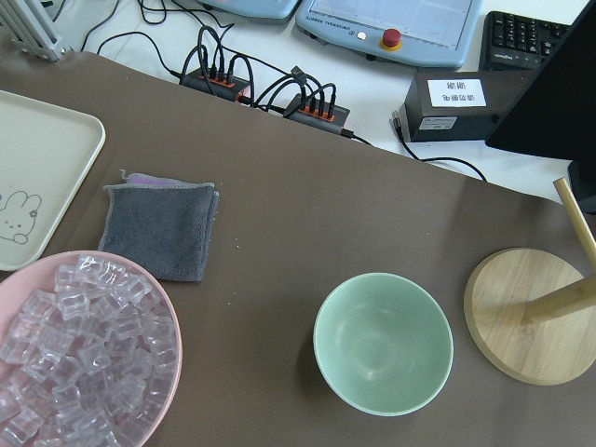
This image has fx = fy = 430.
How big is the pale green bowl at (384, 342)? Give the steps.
Real size ≈ 13.2 cm
Edges: (383, 273), (383, 414)
Apparent size = 414 - 273 = 141 px
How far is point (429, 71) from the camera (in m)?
0.73
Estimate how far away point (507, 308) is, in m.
0.47
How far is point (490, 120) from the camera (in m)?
0.64
